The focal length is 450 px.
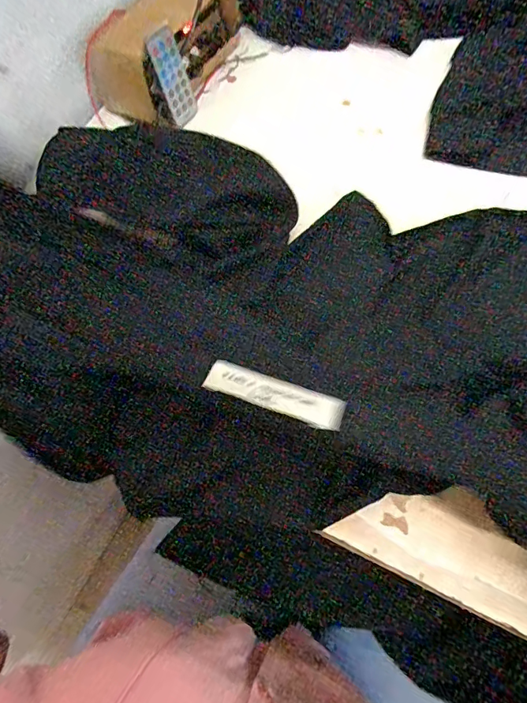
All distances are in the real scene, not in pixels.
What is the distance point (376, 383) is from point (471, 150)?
0.259 meters

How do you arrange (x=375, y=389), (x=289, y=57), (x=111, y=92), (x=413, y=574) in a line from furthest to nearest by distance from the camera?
(x=289, y=57) → (x=111, y=92) → (x=375, y=389) → (x=413, y=574)

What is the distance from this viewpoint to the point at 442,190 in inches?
16.76

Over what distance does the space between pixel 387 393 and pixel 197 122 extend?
1.178 feet

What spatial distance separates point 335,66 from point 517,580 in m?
0.542

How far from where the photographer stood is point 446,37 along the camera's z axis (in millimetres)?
516

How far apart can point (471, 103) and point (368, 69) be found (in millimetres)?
126

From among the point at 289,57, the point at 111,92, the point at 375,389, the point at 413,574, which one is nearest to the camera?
the point at 413,574

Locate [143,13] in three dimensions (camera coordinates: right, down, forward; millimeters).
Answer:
(-125, -351, 465)

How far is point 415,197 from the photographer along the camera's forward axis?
417 millimetres

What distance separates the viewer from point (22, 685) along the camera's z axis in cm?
21.0

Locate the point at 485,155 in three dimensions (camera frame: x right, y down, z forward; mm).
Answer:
(224, -198, 451)

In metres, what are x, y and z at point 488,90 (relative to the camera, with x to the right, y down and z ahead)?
(0.242, -0.280, 0.480)

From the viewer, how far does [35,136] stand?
0.484 meters

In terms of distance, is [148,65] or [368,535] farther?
[148,65]

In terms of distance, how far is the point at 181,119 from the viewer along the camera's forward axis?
484 millimetres

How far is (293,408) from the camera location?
0.225 meters

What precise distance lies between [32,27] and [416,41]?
41.5 cm

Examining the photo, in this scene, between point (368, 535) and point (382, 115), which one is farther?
point (382, 115)

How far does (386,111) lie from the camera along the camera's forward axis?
0.486 metres

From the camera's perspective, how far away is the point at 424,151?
0.456 m

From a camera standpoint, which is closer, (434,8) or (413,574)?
(413,574)

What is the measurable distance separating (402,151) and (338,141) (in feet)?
0.220
